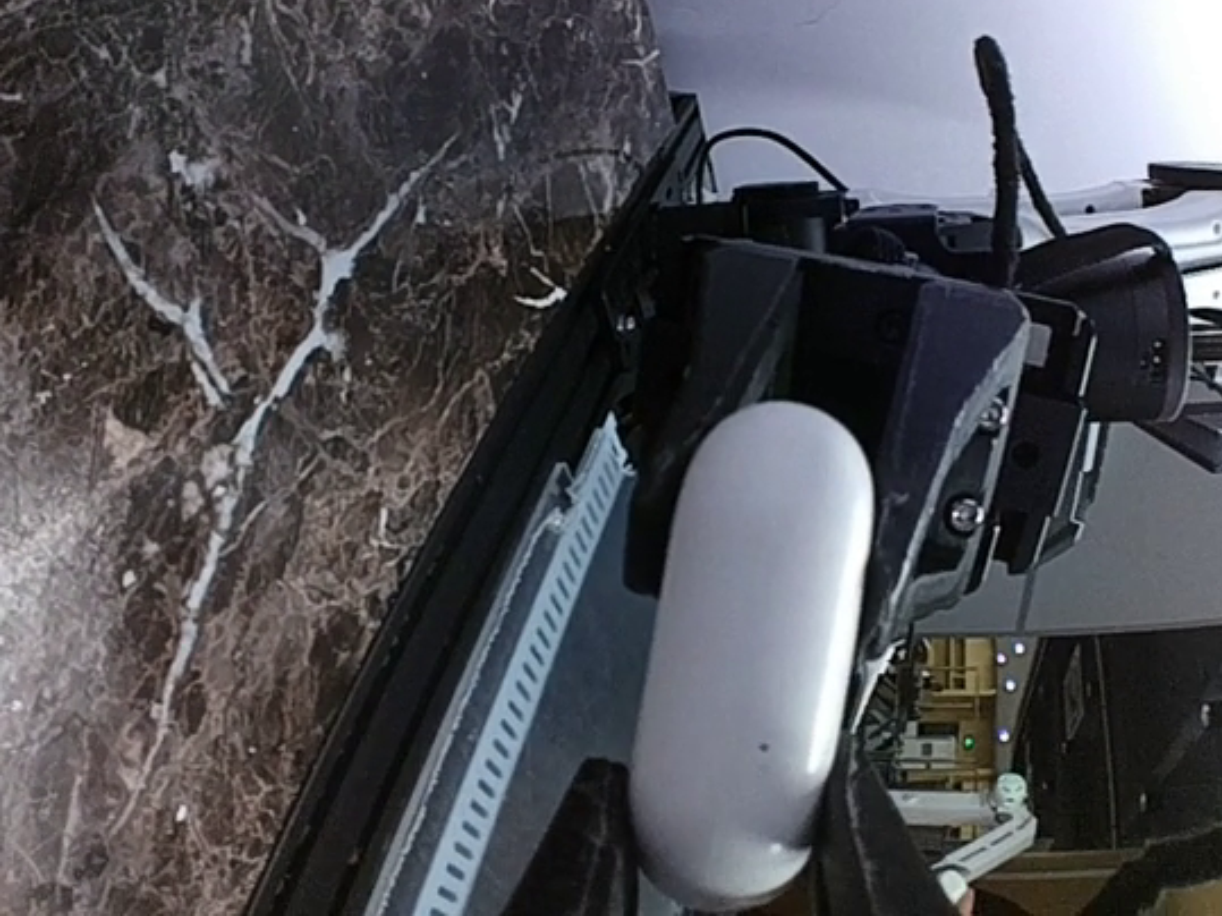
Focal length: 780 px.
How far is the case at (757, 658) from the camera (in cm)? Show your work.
Actual span ≈ 2.3 cm
Edges: (650, 640), (852, 674)
Apparent span = √((852 - 650)² + (674 - 640)²) = 205 px
Depth = focal length · actual span / apparent span = 780 · 2.3 / 205 = 8.8 cm
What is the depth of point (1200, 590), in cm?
124.9
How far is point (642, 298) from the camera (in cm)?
51.0
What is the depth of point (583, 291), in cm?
45.1
